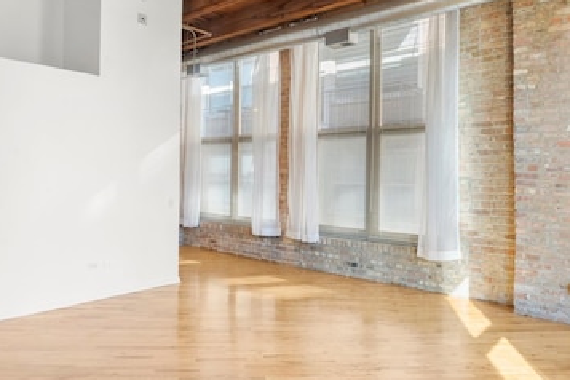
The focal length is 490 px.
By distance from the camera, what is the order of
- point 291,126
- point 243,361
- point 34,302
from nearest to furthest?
point 243,361
point 34,302
point 291,126

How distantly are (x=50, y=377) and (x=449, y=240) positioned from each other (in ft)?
13.4

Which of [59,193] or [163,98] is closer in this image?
[59,193]

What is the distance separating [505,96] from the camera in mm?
5128

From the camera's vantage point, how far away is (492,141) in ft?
17.2

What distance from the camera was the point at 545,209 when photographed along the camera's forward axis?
188 inches

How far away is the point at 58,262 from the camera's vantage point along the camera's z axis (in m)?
4.64

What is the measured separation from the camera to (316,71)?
6588 millimetres

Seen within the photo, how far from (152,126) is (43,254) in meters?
1.83

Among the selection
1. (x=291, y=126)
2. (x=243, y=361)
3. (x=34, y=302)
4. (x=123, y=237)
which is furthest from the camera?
(x=291, y=126)

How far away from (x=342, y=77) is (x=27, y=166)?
13.1 feet

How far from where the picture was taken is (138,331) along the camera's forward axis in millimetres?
4026

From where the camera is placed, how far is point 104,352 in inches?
139

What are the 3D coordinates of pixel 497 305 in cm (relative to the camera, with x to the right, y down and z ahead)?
(216, 118, 522)

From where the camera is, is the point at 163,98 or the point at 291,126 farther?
the point at 291,126

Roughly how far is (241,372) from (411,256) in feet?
10.5

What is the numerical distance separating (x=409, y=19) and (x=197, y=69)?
360 centimetres

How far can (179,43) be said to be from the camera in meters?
5.75

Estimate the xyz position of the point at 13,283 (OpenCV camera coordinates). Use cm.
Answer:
(-247, 85, 429)

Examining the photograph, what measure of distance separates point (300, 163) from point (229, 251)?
2156 millimetres

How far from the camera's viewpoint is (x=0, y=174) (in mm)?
4177

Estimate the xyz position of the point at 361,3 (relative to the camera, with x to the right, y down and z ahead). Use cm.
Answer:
(92, -227, 598)

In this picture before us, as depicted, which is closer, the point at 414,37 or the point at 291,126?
the point at 414,37
